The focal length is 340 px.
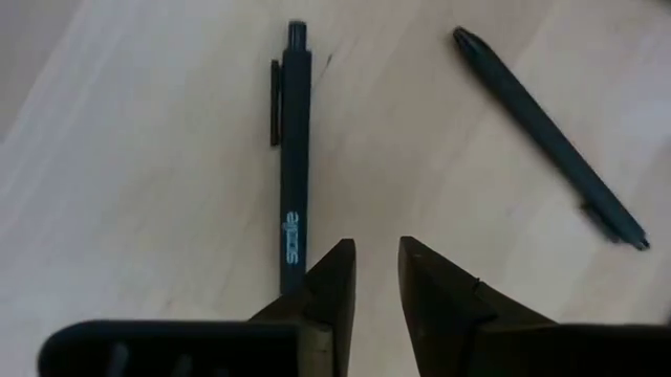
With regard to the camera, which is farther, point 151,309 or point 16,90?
point 151,309

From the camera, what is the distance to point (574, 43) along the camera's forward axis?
152 mm

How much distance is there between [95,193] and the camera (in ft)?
0.38

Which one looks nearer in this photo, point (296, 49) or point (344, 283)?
point (344, 283)

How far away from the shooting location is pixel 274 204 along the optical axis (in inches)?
5.20

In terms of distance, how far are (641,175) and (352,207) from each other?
0.514 ft

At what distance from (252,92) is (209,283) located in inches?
2.93

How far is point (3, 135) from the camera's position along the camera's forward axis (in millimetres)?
107

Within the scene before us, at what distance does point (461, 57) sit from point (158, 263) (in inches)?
5.70

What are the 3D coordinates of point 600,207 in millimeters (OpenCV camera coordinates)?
(127, 8, 163)

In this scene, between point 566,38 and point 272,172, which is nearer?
point 272,172

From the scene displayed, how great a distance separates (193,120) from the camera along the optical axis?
0.12m

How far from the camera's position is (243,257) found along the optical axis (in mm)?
132

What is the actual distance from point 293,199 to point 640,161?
180 millimetres

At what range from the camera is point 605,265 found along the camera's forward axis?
180 millimetres

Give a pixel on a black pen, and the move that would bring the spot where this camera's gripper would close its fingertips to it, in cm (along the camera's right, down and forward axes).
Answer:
(294,157), offset (-2.7, -3.2, 1.6)

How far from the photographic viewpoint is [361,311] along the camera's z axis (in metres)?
0.15

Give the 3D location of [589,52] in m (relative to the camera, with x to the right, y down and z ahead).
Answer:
(0.116, -0.064, 0.155)
